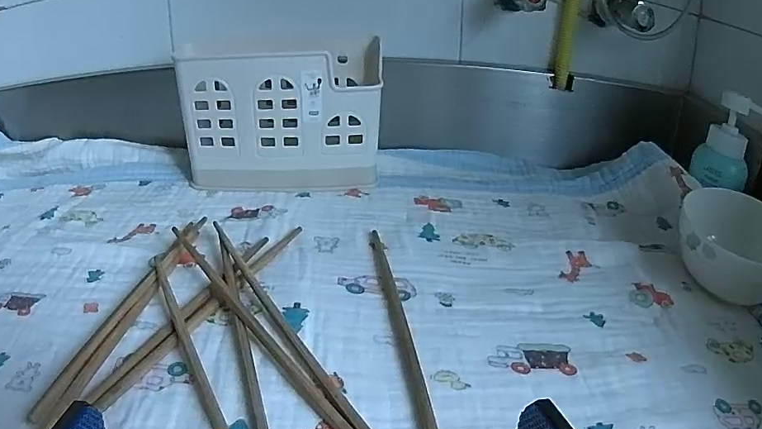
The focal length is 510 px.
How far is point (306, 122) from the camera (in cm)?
46.1
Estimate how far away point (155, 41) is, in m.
0.540
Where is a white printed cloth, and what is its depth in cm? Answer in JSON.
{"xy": [544, 283], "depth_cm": 35.8}
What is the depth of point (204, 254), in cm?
40.7
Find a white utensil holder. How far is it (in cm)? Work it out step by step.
Pixel: (291, 119)
Endpoints: (184, 125), (379, 111)
Size in pixels = √((379 − 184)² + (125 − 111)²) = 196 px
Physical size ≈ 18.8 cm
Distance = focal length × physical size / size in pixels = 510 × 18.8 / 196 = 48.9 cm
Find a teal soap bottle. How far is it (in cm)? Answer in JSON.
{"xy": [718, 164], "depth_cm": 37.5}
